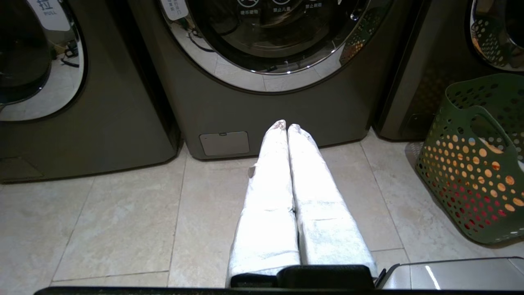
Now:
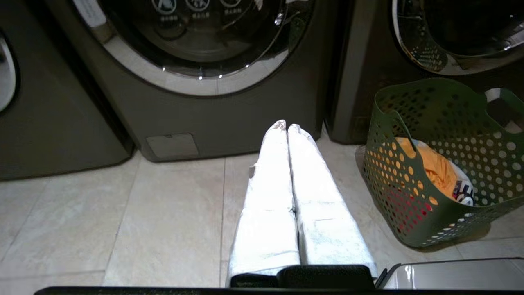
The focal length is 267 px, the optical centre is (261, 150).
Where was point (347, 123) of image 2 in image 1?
[400, 120]
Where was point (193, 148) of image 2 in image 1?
[245, 146]
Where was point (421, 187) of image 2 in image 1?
[510, 182]
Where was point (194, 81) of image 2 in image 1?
[261, 77]
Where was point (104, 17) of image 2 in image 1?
[187, 10]
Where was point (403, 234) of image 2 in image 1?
[472, 231]
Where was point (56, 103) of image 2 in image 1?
[116, 100]
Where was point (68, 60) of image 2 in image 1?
[134, 55]
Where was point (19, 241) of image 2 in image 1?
[75, 242]
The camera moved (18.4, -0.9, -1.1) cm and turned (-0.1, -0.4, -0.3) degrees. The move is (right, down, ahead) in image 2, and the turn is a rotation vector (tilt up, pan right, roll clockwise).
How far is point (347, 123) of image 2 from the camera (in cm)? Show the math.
Same point in image 1: (400, 120)
Lens distortion: small
Without the rotation = (400, 120) rotated by (0.1, 0.4, 0.3) degrees = (403, 120)
Shift in x = 403 - 347 = 56 px
Pixels from centre = 403 - 261 = 142 px
Depth = (focal length * move right - pixels from centre * move ahead) / shift = (267 * 18.4 - 142 * (-1.1)) / 56 = (4912.8 - (-156.2)) / 56 = 5069 / 56 = 90.5 cm
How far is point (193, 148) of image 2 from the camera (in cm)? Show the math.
Same point in image 1: (245, 146)
Lens distortion: small
Without the rotation = (245, 146) rotated by (0.1, 0.4, 0.3) degrees = (247, 145)
Shift in x = 247 - 193 = 54 px
Pixels from centre = 247 - 261 = -14 px
Depth = (focal length * move right - pixels from centre * move ahead) / shift = (267 * 18.4 - (-14) * (-1.1)) / 54 = (4912.8 - 15.4) / 54 = 4897.4 / 54 = 90.7 cm
